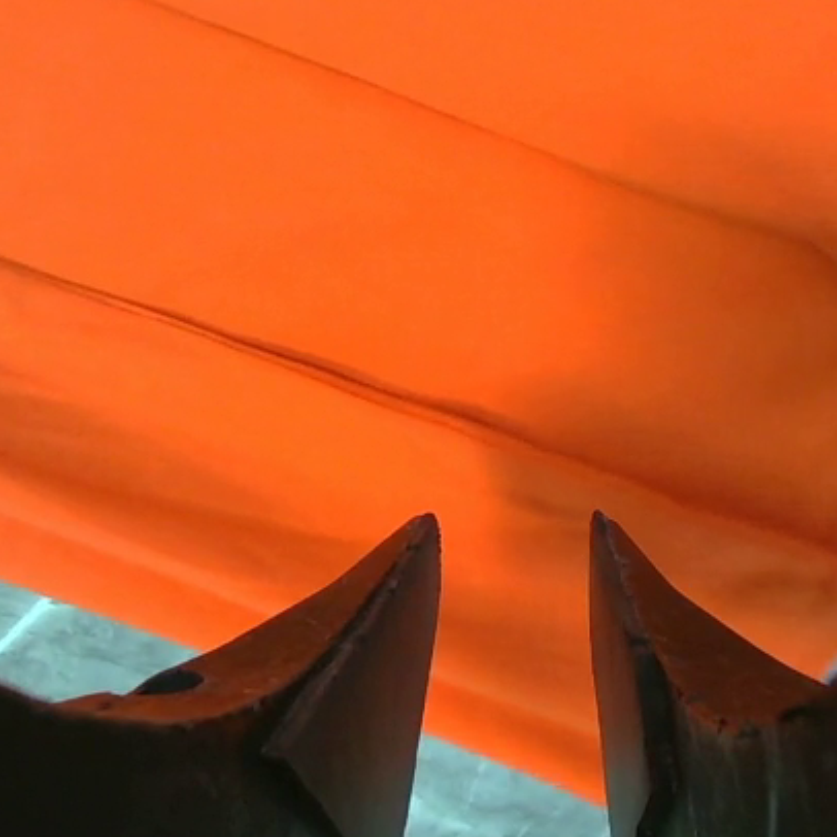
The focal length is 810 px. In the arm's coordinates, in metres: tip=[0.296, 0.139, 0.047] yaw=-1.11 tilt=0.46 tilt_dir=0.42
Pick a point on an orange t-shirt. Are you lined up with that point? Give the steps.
Orange t-shirt: pixel (273, 252)
Spot straight below the gripper: (514, 454)
Error right in the image ≈ -0.048 m
Error up in the image ≈ 0.046 m
Image right, in the arm's axes = (cos(yaw), sin(yaw)) = (cos(-1.11), sin(-1.11)) = (0.445, -0.896)
Image up, in the arm's axes = (-sin(yaw), cos(yaw)) = (0.896, 0.445)
Move = error right × image right + error up × image up = -0.048 × (0.445, -0.896) + 0.046 × (0.896, 0.445) = (0.020, 0.063) m
Target = tip + move = (0.296, 0.139) + (0.020, 0.063) = (0.316, 0.202) m
Length of the move = √(0.020² + 0.063²) = 0.066 m
Lined up (within 0.02 m)? 0.066 ≥ 0.02, so no
